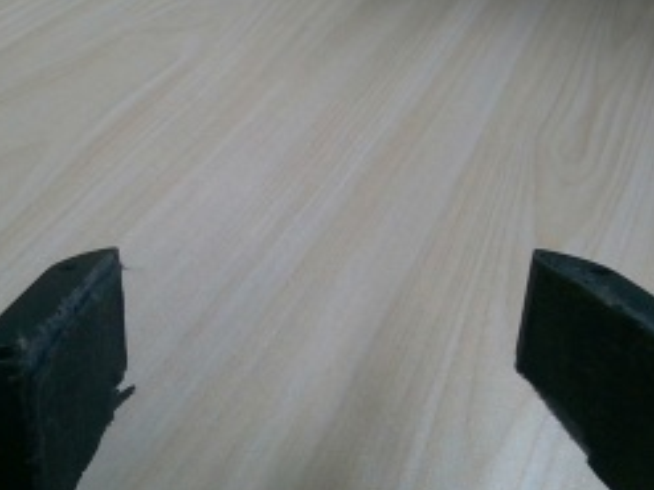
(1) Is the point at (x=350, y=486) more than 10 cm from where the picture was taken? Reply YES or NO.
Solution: YES.
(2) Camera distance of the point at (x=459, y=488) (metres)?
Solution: 0.143 m.
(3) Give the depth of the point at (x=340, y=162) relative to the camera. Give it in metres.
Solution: 0.209 m.
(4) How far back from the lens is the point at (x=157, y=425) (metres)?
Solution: 0.138 m.
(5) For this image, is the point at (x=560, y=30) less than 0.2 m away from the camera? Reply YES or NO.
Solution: NO.
